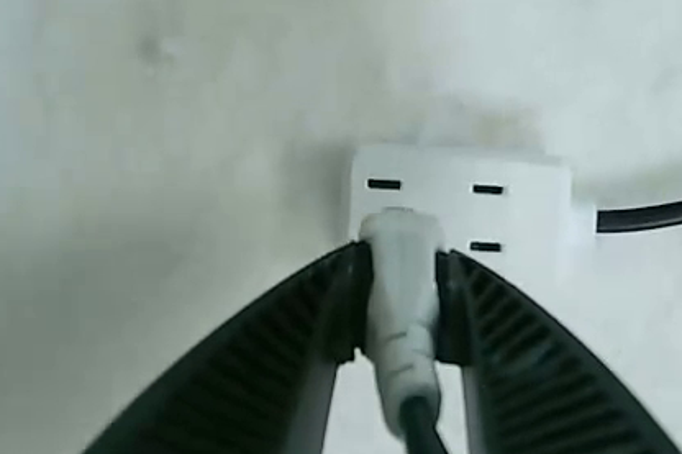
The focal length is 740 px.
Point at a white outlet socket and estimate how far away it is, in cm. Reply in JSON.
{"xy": [469, 195], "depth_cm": 16.4}
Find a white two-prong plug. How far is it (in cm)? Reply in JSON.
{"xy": [397, 286], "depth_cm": 12.3}
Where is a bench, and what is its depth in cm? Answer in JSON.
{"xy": [148, 97], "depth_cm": 16.9}
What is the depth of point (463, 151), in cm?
16.5
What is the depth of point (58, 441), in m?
0.17
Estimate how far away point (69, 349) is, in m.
0.17
